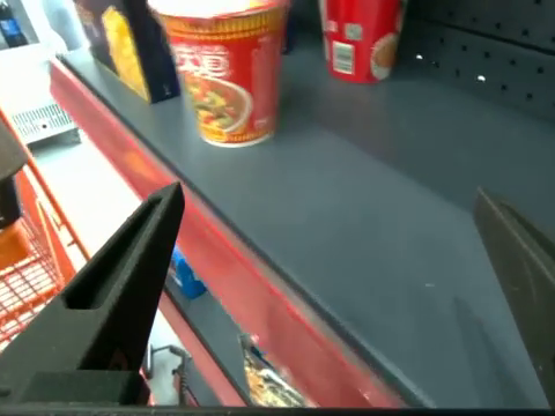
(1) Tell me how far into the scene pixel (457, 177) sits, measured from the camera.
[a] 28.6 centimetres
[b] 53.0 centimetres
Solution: [a] 28.6 centimetres
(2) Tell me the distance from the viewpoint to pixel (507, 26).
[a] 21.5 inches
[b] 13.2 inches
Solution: [b] 13.2 inches
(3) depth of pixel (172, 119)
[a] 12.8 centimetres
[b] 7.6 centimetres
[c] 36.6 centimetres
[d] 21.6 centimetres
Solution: [c] 36.6 centimetres
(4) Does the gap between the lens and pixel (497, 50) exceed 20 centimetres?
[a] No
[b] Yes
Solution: [b] Yes
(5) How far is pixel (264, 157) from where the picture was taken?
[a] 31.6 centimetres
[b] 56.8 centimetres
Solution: [a] 31.6 centimetres
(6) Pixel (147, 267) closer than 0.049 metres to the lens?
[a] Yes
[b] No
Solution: [b] No
